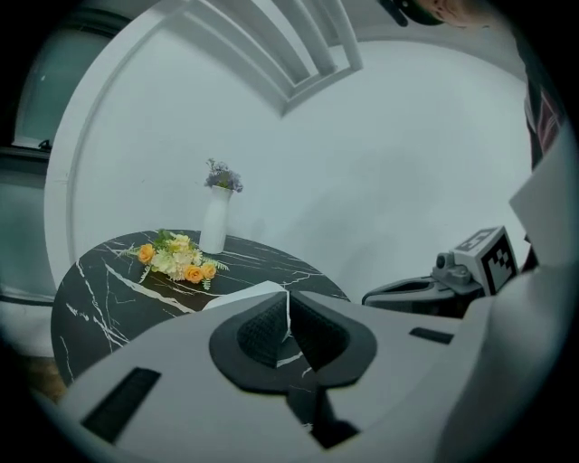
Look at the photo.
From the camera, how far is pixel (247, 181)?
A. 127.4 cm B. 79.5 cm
B. 79.5 cm
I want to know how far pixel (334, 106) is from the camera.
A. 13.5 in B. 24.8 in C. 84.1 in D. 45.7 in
B. 24.8 in
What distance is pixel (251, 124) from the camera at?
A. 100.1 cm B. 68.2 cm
B. 68.2 cm
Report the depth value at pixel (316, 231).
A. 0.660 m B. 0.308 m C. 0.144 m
A. 0.660 m
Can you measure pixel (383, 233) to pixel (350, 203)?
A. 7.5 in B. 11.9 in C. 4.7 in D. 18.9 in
A. 7.5 in
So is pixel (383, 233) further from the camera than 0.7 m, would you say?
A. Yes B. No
B. No
